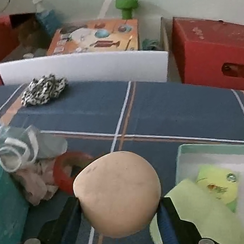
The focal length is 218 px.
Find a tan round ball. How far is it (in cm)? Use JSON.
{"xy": [117, 193], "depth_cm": 11.3}
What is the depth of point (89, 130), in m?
0.312
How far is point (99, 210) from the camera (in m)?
0.110
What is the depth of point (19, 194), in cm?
20.8
